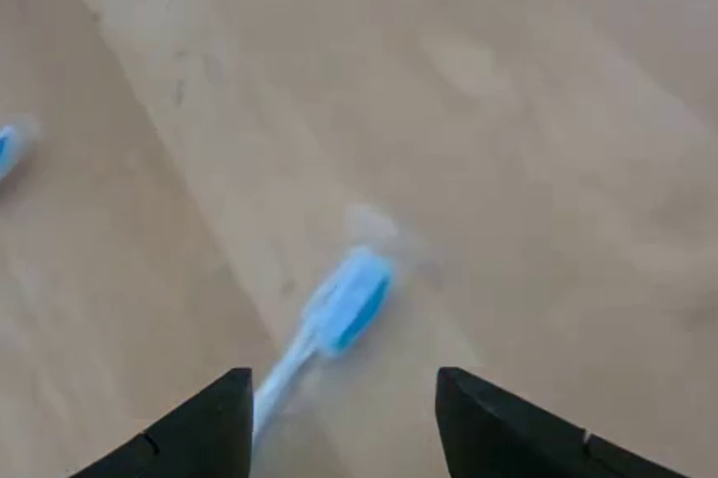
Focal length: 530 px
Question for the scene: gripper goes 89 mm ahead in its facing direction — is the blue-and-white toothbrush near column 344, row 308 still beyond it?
No.
